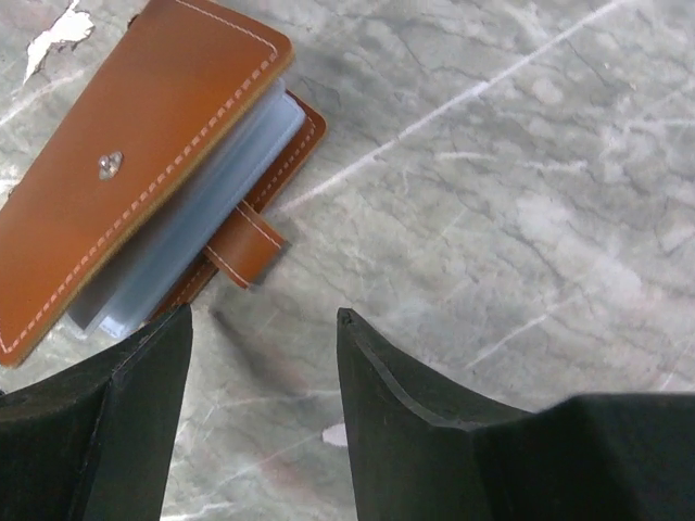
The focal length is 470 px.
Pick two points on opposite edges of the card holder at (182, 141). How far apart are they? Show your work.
Actual size ≈ 7.9 cm
Opposite edges: (52, 136), (254, 279)
Apparent size = √((254 − 52)² + (279 − 136)²) = 247 px
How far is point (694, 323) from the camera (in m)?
0.148
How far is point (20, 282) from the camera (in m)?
0.123
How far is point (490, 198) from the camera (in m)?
0.155
